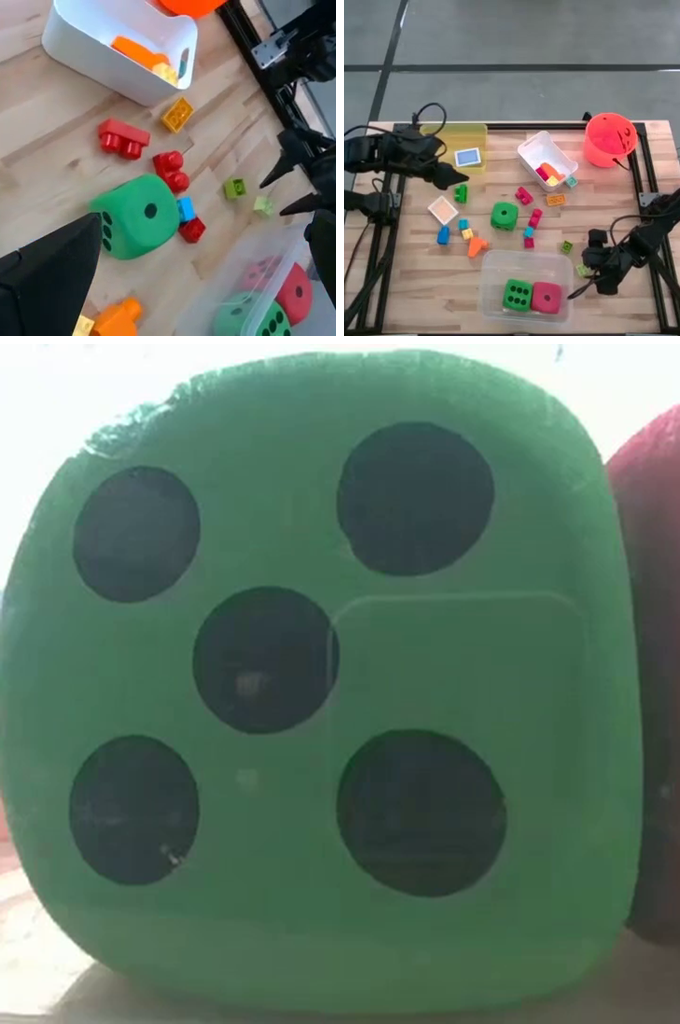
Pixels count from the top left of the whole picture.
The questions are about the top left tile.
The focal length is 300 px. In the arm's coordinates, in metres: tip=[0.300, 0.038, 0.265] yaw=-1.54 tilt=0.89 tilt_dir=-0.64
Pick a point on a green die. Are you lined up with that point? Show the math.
Green die: pixel (137, 216)
Where the gripper would land if it went straight down: (28, 251)
Error right in the image ≈ 0.088 m
Error up in the image ≈ 0.036 m
Image right, in the arm's axes = (cos(yaw), sin(yaw)) = (cos(-1.54), sin(-1.54)) = (0.031, -1.000)
Image up, in the arm's axes = (-sin(yaw), cos(yaw)) = (1.000, 0.031)
Move = error right · image right + error up · image up = 0.088 · (0.031, -1.000) + 0.036 · (1.000, 0.031) = (0.039, -0.087) m
Target = tip + move = (0.300, 0.038) + (0.039, -0.087) = (0.339, -0.049) m
Length of the move = √(0.039² + (-0.087)²) = 0.095 m
Lined up (within 0.02 m)? 0.095 ≥ 0.02, so no
